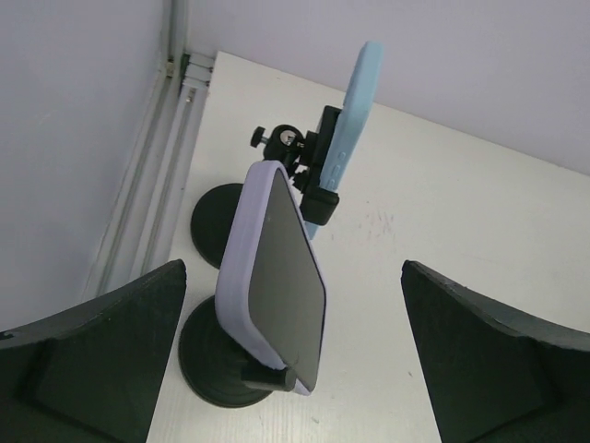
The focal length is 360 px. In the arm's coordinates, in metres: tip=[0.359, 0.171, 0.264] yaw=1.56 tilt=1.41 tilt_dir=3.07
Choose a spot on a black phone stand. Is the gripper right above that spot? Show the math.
Black phone stand: at (218, 368)
Where the gripper would land: (283, 279)
Offset right in the image ≈ 0.010 m, ignoring height (the point only appears left of the landing spot because of the viewpoint)
Offset up in the image ≈ -0.008 m
Image right, in the arm's axes = (cos(yaw), sin(yaw)) = (cos(1.56), sin(1.56)) = (0.011, 1.000)
Image up, in the arm's axes = (-sin(yaw), cos(yaw)) = (-1.000, 0.011)
Move = offset right × image right + offset up × image up = 0.010 × (0.011, 1.000) + (-0.008) × (-1.000, 0.011) = (0.008, 0.010) m
Goal = tip + move = (0.359, 0.171) + (0.008, 0.010) = (0.367, 0.181) m
Distance to move = √(0.008² + 0.010²) = 0.013 m
Lined up (within 0.02 m)? 0.013 < 0.02, so yes
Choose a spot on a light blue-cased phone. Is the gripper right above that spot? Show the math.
Light blue-cased phone: at (359, 97)
Where the gripper would land: (283, 279)
Offset right in the image ≈ 0.031 m
Offset up in the image ≈ 0.097 m
Image right, in the arm's axes = (cos(yaw), sin(yaw)) = (cos(1.56), sin(1.56)) = (0.011, 1.000)
Image up, in the arm's axes = (-sin(yaw), cos(yaw)) = (-1.000, 0.011)
Move = offset right × image right + offset up × image up = 0.031 × (0.011, 1.000) + 0.097 × (-1.000, 0.011) = (-0.097, 0.032) m
Goal = tip + move = (0.359, 0.171) + (-0.097, 0.032) = (0.262, 0.203) m
Distance to move = √((-0.097)² + 0.032²) = 0.102 m
Lined up (within 0.02 m)? 0.102 ≥ 0.02, so no
